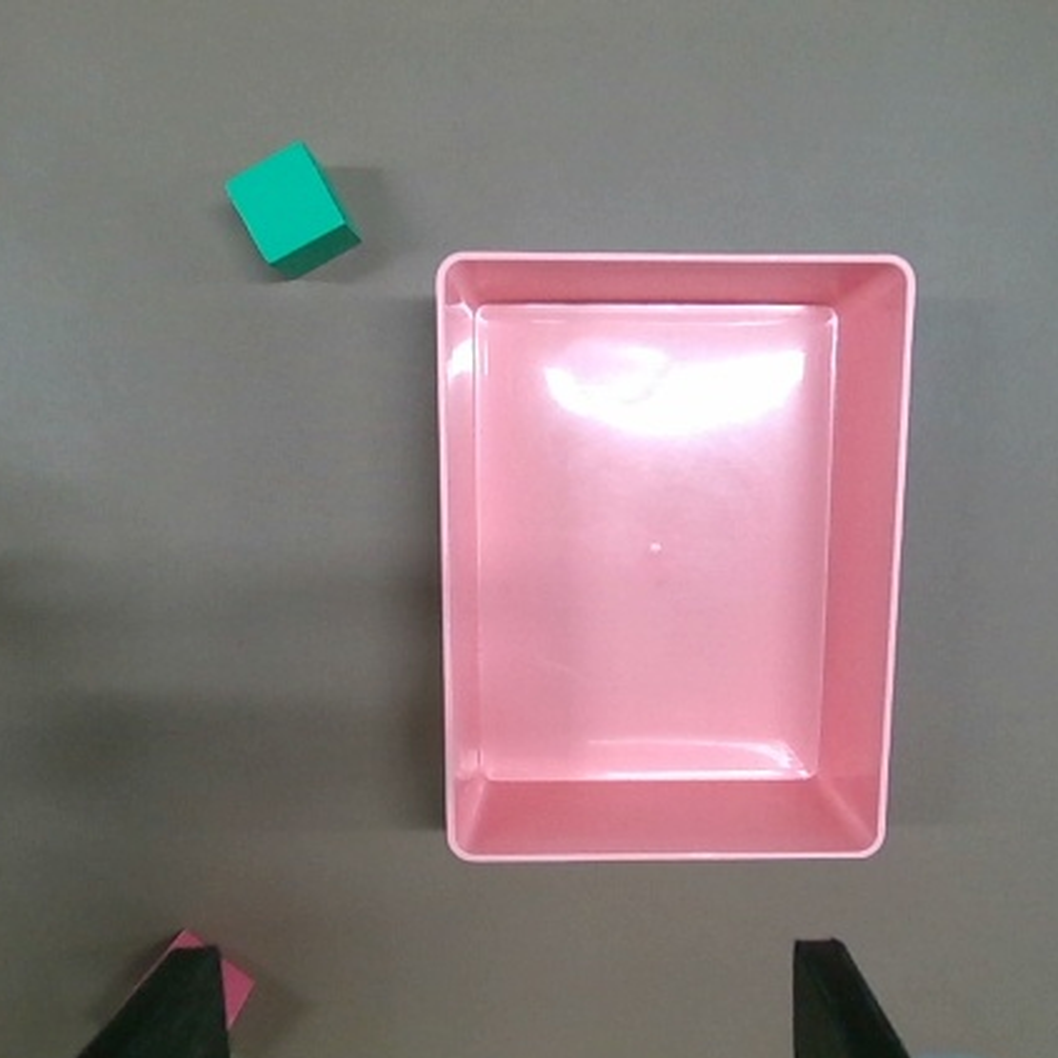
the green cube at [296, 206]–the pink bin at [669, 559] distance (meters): 0.29
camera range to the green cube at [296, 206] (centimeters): 52
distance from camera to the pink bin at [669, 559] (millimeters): 604
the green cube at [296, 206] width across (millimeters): 52
